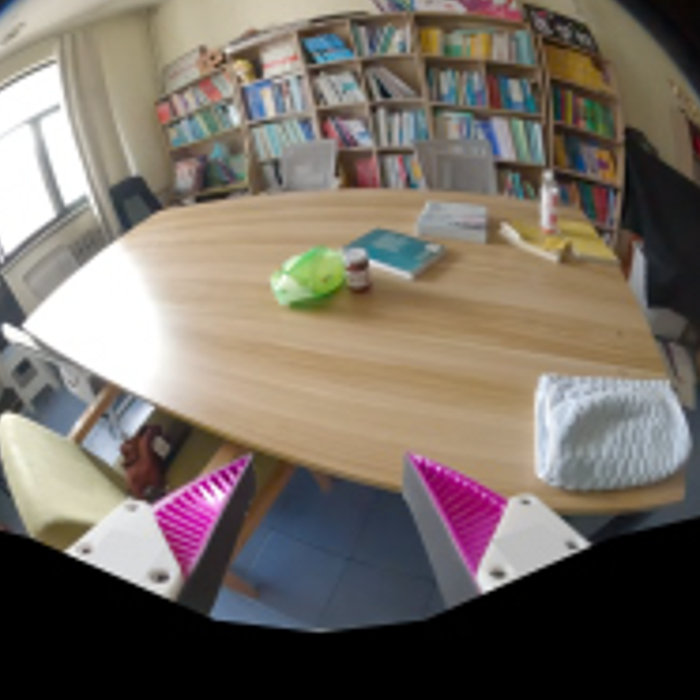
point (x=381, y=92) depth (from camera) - 169 centimetres
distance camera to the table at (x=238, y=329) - 70 centimetres
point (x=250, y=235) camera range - 113 centimetres
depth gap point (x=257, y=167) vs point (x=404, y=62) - 80 centimetres
